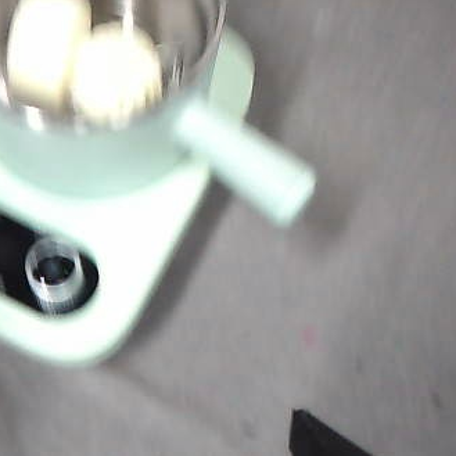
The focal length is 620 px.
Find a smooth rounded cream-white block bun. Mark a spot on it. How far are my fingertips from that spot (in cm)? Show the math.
Where the fingertips would meet: at (145, 433), depth ≈ 12.3 cm
Smooth rounded cream-white block bun: at (50, 28), depth ≈ 35.9 cm
Forward = object depth − fingertip depth = 35.9 − 12.3 = 23.6 cm
Right of the fingertips ≈ -5.2 cm
Down from the fingertips ≈ -17.6 cm
Distance = √(forward² + right² + down²) = √(23.6² + (-5.2)² + (-17.6)²) = 29.9 cm
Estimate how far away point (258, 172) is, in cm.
33.7
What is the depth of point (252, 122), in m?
0.49
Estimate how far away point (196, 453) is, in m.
0.40
